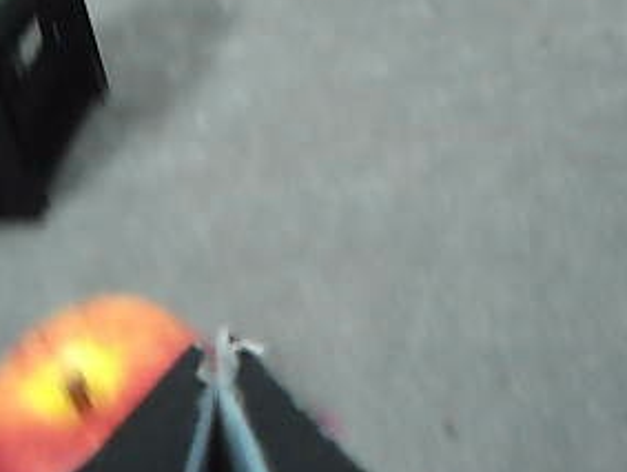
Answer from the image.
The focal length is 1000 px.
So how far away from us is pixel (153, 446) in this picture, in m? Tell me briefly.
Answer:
Pixel (153, 446) has a depth from the camera of 0.099 meters.
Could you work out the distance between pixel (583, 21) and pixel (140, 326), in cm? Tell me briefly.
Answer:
Pixel (583, 21) and pixel (140, 326) sit about 32.7 centimeters from each other.
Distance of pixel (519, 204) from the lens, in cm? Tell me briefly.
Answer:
In this image, the depth of pixel (519, 204) is roughly 38.4 centimeters.
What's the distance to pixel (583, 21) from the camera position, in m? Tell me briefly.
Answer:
Pixel (583, 21) has a depth from the camera of 0.498 meters.
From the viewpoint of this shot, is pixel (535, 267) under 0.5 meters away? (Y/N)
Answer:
Y
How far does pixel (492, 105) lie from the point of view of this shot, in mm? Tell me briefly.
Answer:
The camera is separated from pixel (492, 105) by 445 millimeters.
